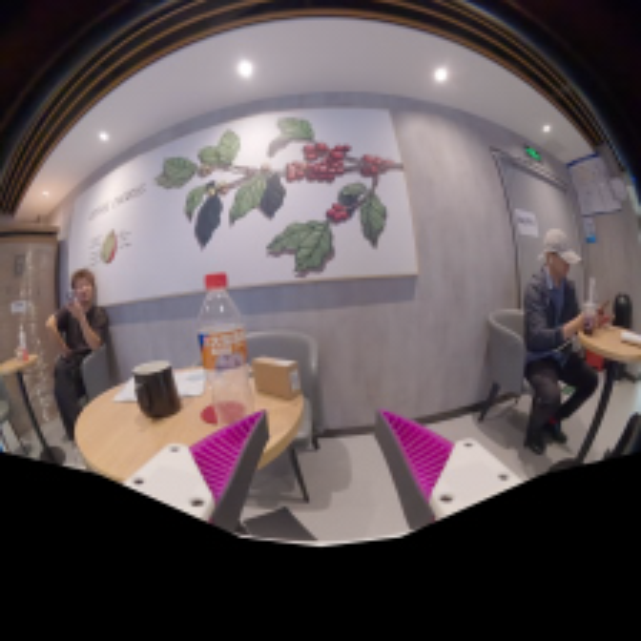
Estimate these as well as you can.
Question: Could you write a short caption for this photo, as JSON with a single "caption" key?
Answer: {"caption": "A gripper reaches toward a round café table beneath a large botanical picture"}

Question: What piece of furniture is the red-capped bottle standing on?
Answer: A round wooden table

Question: What is the depth value of the small tan box near (279, 376) (cm)? A rough figure will do. Number only.
Answer: 50

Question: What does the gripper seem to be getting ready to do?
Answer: Pick up something from the table

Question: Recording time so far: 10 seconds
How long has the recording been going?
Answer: 10 seconds

